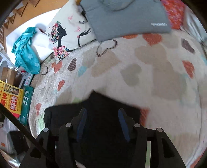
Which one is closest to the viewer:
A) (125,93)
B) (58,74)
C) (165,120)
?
(165,120)

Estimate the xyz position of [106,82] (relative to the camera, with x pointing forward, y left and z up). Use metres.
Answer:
(0.240, -0.012, 0.019)

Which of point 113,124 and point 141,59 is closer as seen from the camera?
point 113,124

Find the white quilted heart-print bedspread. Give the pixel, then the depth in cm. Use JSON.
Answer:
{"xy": [148, 67], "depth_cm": 19.3}

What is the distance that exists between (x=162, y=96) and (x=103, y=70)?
19.7 centimetres

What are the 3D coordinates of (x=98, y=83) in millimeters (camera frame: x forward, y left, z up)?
(253, 10, 16)

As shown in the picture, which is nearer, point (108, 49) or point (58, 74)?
point (108, 49)

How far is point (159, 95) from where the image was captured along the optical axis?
0.154 meters

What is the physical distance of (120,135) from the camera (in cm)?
15.4

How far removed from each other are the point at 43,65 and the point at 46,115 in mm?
512

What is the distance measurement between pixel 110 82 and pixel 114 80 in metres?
0.013

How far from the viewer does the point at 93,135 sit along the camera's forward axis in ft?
0.575

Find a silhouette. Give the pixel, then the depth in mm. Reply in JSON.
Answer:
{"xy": [63, 32], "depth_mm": 330}

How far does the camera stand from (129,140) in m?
0.062

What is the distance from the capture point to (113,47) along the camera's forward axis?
291 millimetres

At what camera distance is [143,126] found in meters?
0.144

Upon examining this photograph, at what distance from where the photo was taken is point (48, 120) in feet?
0.873

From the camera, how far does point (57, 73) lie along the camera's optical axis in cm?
43.8

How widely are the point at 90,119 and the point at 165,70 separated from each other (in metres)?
0.248
